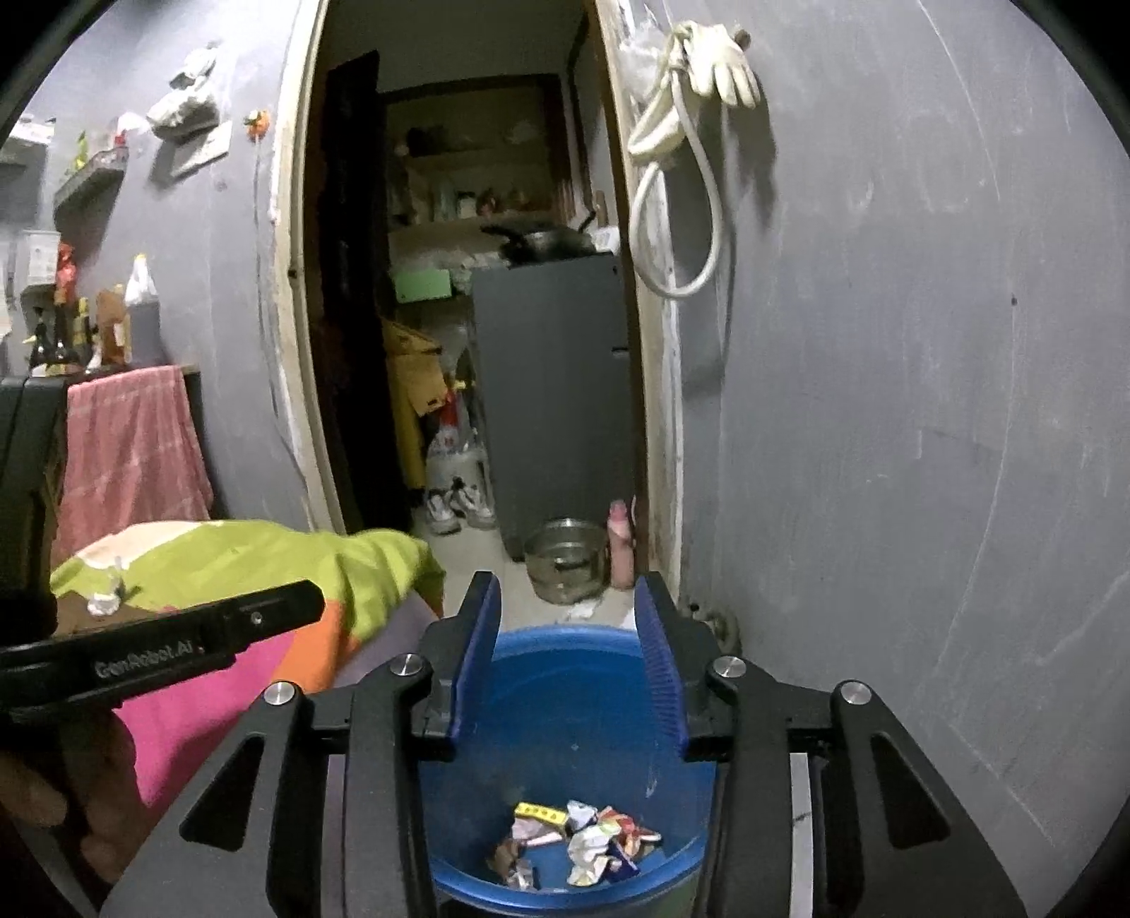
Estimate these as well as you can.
From the look of it, the steel bowl at (x=565, y=557) is 1078 mm from the camera.
Ranking the dark grey cabinet at (x=557, y=395) and the basin at (x=565, y=647) by depth, the farther comes out as the dark grey cabinet.
The steel bowl at (x=565, y=557) is roughly 214 mm across.
The small pink bottle at (x=620, y=544) lies at roughly 1082 mm from the camera.
